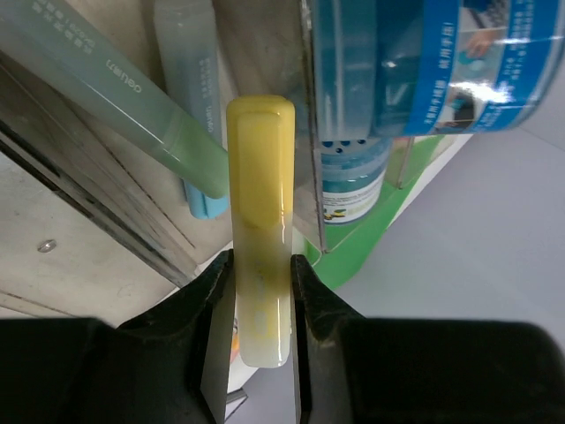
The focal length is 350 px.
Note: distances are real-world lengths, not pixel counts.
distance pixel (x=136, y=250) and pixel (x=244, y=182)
11.6 centimetres
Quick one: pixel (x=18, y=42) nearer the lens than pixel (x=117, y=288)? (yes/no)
yes
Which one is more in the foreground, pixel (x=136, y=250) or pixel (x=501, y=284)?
pixel (x=136, y=250)
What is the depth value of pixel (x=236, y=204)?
12.1 centimetres
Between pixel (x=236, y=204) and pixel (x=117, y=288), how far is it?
14.1 centimetres
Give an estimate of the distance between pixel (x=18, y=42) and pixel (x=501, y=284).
69.4 centimetres
